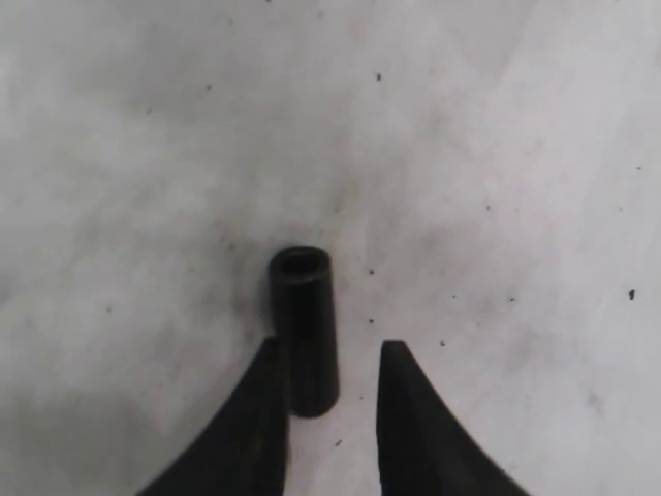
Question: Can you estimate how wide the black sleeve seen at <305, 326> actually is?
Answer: About 1.8 cm.

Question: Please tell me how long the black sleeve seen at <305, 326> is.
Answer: around 5.2 cm

